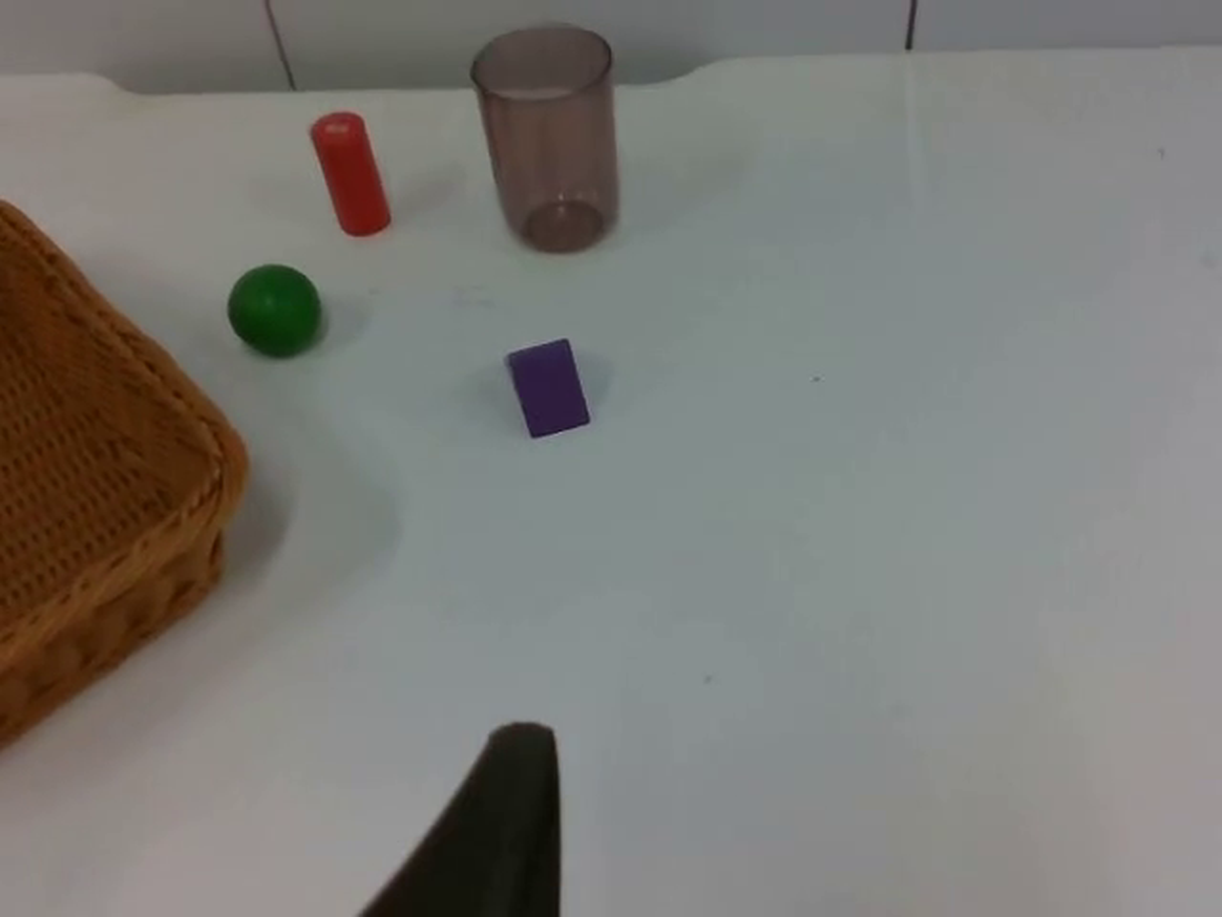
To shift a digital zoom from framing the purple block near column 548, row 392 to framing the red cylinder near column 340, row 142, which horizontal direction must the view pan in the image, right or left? Left
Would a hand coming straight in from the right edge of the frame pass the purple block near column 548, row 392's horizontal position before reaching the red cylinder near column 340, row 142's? Yes
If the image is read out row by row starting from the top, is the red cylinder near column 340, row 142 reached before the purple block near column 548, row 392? Yes
